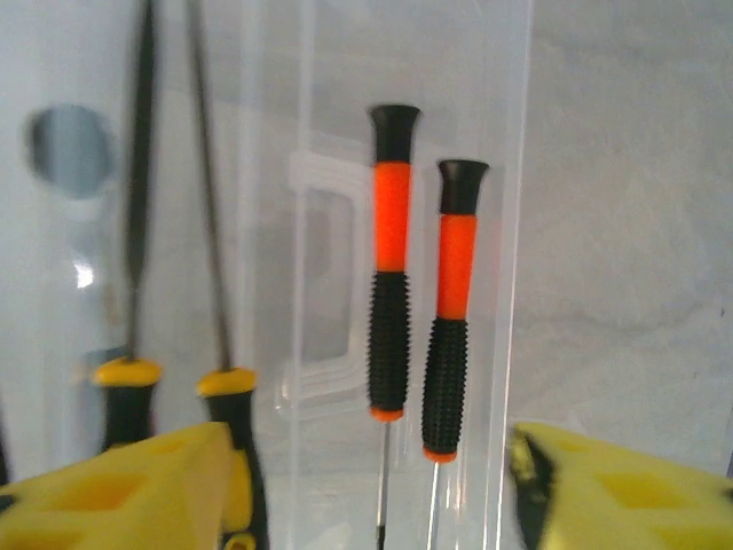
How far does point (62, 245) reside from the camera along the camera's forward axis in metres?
0.226

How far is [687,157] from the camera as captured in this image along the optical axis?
11.18 inches

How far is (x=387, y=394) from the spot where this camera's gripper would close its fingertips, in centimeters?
4.6

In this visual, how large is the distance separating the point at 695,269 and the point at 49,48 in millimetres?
393

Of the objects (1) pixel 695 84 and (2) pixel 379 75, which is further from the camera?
(1) pixel 695 84

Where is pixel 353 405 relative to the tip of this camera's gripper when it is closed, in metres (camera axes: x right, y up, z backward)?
(-0.006, -0.039, -0.167)

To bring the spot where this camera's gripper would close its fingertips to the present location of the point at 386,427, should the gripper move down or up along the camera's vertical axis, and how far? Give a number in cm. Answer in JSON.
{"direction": "down", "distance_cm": 5.1}

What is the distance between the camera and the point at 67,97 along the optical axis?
8.73 inches

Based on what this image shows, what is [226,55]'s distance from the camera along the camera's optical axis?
234 millimetres

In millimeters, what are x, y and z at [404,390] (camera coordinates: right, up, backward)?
(14, -36, -141)

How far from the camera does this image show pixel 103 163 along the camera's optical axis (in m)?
0.146

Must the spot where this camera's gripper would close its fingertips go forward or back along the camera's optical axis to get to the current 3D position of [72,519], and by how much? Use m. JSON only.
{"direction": "back", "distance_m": 0.035}

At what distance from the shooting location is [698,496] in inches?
2.44

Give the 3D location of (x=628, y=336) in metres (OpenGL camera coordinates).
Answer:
(0.171, -0.038, -0.286)

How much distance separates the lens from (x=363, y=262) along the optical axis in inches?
10.01

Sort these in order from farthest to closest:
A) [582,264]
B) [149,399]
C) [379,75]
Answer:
[582,264] → [379,75] → [149,399]

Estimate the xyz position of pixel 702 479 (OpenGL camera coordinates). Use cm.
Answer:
(5.1, -3.0, -6.7)

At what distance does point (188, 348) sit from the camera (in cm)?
24.2

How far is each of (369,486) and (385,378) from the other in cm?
15.8

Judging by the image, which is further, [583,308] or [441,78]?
[583,308]

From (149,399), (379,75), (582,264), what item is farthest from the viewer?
(582,264)

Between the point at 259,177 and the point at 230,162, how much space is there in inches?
0.66

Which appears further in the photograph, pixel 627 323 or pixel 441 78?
pixel 627 323

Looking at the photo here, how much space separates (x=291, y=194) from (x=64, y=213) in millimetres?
114

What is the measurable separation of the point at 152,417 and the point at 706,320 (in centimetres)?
33.3

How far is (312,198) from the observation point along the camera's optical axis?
0.811 ft
